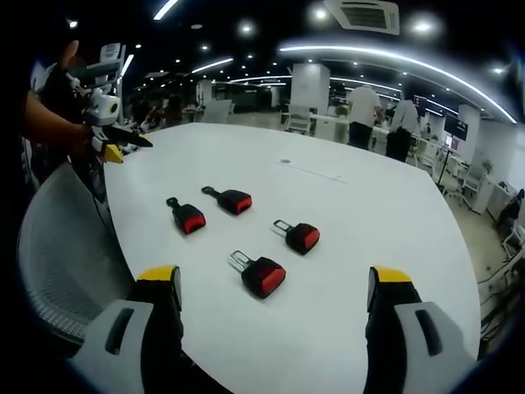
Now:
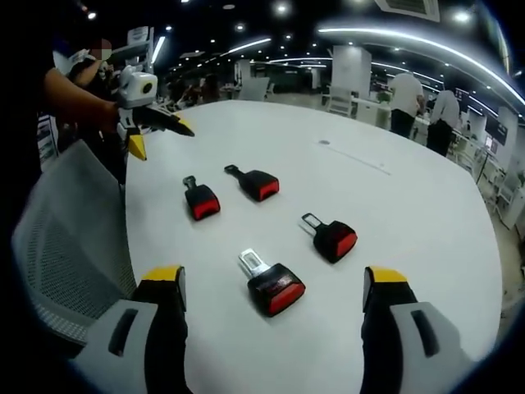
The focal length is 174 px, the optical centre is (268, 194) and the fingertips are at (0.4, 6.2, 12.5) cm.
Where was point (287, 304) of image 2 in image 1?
[275, 285]
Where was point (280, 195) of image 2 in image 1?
[253, 210]
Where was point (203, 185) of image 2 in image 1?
[187, 204]
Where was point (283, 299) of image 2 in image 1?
[272, 280]
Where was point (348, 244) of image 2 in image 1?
[313, 239]
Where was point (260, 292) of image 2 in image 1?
[253, 278]
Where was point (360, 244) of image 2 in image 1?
[323, 239]
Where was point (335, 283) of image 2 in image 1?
[308, 268]
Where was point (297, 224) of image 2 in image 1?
[270, 229]
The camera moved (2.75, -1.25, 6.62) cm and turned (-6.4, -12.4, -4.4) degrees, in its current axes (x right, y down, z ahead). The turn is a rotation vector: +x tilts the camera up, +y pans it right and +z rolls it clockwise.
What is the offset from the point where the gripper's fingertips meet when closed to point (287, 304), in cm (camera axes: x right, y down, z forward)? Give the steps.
In image 1: (275, 285)
Lens distortion: too large to triangulate
Depth ≈ 15.6 cm
Right of the camera ≈ 2.0 cm
Down from the camera ≈ 11.5 cm
From the fingertips = (right, down, depth) − fingertips = (2.0, 11.5, 15.6) − (0.4, 6.2, 12.5) = (1.6, 5.3, 3.1) cm
Between the fingers? no
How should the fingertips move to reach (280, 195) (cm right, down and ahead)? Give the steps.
In image 1: (253, 210)
Lens distortion: small
With the camera's turn undone = (253, 210) rotated by (6.4, 12.4, 4.4) degrees = (290, 191)
Shift in x = 290 − 280 = 10 px
Pixels from centre = 290 − 268 = 22 px
Depth = (focal length × move right − pixels from centre × move ahead) ÷ shift = (174 × 2.75 − 22 × 6.62) ÷ 10 = (478.5 − 145.64) ÷ 10 = 332.86 ÷ 10 = 33.3 cm
Right of the camera ≈ 2.5 cm
Down from the camera ≈ 0.2 cm
From the fingertips = (right, down, depth) − fingertips = (2.5, 0.2, 33.3) − (0.4, 6.2, 12.5) = (2.1, -6.0, 20.8) cm
Between the fingers? no
